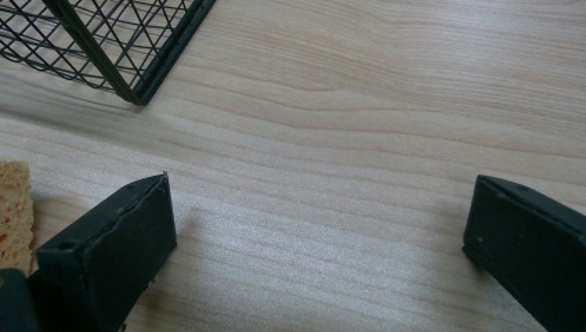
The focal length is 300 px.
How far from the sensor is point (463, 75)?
0.126 m

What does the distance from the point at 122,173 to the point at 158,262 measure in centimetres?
4.7

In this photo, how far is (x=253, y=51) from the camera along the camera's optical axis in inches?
5.26

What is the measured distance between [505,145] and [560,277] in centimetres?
6.5

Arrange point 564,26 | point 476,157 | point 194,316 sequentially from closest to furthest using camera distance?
point 194,316
point 476,157
point 564,26

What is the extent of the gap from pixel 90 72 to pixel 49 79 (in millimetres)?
17

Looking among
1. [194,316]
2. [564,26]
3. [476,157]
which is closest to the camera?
[194,316]

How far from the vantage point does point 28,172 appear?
0.303ft

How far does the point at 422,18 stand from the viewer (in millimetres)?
143

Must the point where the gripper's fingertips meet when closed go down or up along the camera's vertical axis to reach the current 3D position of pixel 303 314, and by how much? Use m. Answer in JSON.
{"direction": "down", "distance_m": 0.036}

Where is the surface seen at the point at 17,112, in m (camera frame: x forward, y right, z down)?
(0.119, -0.110, -0.021)

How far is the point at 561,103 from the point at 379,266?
0.102m

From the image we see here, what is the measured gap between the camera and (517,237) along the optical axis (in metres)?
0.068

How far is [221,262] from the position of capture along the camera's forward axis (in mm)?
93

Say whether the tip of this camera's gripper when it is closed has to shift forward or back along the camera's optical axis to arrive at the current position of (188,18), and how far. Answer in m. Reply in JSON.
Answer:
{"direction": "forward", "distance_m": 0.027}

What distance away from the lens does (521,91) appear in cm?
12.2

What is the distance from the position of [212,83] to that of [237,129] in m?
0.026

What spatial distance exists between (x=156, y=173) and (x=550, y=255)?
0.112 metres

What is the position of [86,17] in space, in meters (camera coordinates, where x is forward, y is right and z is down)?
(0.144, -0.099, -0.071)

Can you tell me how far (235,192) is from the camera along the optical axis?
104 millimetres

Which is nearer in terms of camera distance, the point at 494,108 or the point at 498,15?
the point at 494,108

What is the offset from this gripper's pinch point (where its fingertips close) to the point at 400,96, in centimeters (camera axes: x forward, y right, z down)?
(0.9, 3.5, -3.5)

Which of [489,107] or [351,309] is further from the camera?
[489,107]

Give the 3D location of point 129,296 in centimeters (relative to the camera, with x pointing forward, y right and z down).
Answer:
(6.4, -3.5, 2.8)

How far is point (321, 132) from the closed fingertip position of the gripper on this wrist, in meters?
0.019

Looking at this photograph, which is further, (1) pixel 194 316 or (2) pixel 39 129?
(2) pixel 39 129

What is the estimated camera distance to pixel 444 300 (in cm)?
8.8
